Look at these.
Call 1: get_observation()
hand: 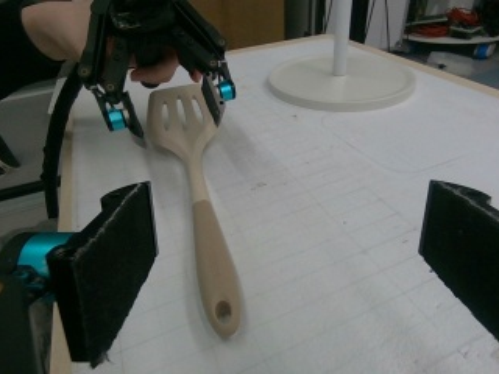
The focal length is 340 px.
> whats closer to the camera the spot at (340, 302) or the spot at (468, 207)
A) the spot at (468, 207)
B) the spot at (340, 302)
A
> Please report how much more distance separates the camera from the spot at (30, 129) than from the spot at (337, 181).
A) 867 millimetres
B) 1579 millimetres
B
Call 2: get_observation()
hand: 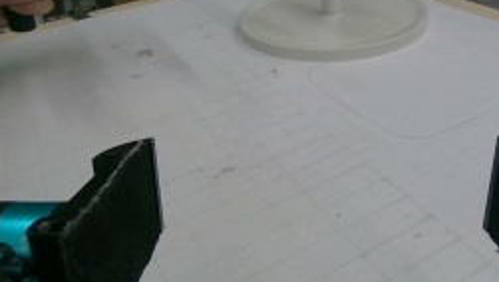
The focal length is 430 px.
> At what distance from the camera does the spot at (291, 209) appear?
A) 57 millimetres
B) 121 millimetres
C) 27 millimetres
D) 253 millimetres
D
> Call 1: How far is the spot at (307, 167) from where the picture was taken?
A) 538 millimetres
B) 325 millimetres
B
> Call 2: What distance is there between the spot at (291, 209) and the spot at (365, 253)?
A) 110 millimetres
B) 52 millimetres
B
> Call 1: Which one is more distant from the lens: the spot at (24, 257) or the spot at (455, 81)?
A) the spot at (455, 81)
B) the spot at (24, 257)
A
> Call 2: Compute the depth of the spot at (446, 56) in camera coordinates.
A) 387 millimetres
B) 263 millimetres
A
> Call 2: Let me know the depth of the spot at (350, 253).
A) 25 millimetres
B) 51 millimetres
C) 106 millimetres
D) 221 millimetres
D
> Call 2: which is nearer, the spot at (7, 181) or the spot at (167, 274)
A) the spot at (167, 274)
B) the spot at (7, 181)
A
